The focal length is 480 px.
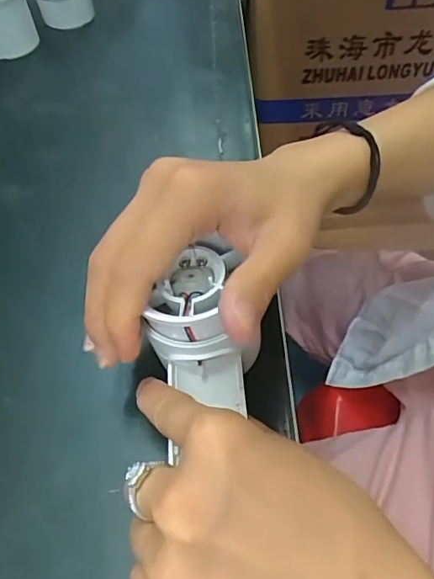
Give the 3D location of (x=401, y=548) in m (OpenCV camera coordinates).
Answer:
(0.060, 0.084, 0.160)

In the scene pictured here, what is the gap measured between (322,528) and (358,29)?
1.594 feet

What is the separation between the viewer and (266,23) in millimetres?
471

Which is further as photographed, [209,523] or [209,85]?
[209,85]

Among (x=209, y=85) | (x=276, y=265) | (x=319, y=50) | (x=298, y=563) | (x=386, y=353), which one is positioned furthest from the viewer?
(x=319, y=50)

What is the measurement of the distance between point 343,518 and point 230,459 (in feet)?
0.138

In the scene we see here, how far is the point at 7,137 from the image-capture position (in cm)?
36.1

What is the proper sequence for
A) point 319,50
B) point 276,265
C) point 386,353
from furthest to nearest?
point 319,50, point 386,353, point 276,265

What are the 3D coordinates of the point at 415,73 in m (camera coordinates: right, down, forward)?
(0.225, -0.244, 0.519)

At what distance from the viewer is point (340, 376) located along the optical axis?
535 millimetres

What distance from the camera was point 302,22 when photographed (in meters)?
0.467

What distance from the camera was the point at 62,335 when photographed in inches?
10.94

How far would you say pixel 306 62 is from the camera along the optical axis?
0.511m

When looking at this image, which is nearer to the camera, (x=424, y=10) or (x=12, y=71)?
(x=12, y=71)

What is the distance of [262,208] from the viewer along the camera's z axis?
0.190 metres

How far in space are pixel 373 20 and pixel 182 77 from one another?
21.9 centimetres

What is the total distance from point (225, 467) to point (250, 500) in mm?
12

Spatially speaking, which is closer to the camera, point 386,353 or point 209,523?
point 209,523

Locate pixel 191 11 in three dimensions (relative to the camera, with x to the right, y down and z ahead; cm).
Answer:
(-2.6, -28.0, 46.5)

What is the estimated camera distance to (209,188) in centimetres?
18.0

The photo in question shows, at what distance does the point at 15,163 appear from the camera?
0.346 m

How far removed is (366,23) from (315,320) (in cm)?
39.7

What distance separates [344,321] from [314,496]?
461 millimetres
